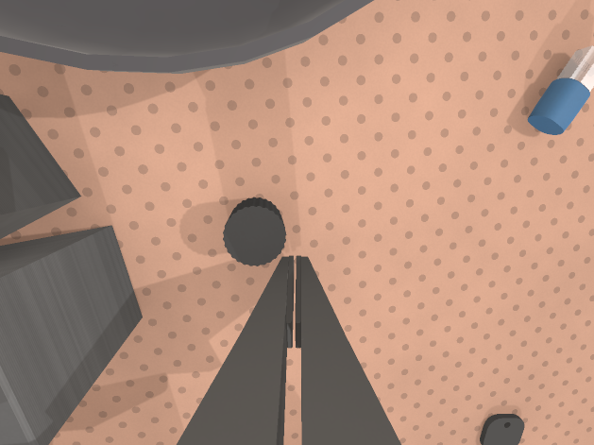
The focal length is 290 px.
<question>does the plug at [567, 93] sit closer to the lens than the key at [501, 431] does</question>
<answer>yes</answer>
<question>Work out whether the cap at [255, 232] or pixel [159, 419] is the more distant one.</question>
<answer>I think pixel [159, 419].</answer>
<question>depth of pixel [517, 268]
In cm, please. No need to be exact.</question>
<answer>Pixel [517, 268] sits about 15 cm away.</answer>
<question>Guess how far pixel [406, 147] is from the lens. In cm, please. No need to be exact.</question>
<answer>Roughly 13 cm.</answer>
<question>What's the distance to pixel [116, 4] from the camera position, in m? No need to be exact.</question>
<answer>Close to 0.09 m.</answer>
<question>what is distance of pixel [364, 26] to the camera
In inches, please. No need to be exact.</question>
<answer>Looks like 5 in.</answer>
